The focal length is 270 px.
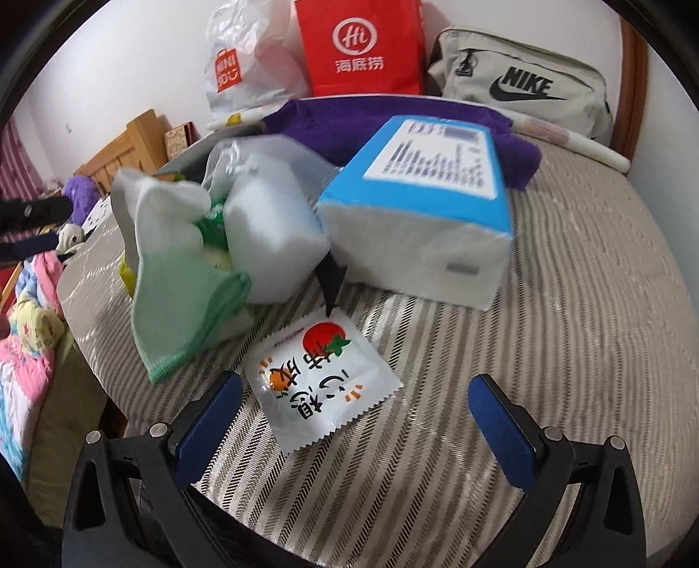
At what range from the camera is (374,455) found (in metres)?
0.104

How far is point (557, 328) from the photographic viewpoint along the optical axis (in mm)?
127

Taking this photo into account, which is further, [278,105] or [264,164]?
[278,105]

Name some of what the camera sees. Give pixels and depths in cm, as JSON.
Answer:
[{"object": "white tomato-print sachet", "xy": [323, 379], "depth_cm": 12.8}, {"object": "glove", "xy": [187, 270], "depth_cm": 10.7}, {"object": "blue tissue pack", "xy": [428, 219], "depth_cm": 10.4}]

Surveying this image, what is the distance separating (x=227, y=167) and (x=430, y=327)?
15.0cm

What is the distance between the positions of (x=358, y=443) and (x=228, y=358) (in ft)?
0.283

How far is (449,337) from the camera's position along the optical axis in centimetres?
13.4

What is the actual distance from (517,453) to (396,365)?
7.5cm

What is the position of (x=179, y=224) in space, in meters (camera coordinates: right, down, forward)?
(-0.083, -0.034, 0.104)

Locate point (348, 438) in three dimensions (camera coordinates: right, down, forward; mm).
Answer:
(-3, 64, 110)

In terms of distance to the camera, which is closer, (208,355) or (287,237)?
(287,237)

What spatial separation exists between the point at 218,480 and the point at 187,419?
0.061 meters

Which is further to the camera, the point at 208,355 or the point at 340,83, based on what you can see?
the point at 340,83

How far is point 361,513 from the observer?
3.47 inches

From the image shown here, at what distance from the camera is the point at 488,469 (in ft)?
0.302

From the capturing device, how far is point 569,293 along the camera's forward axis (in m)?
0.139

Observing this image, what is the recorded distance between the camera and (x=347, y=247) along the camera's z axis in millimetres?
134

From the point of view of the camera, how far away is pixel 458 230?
102mm
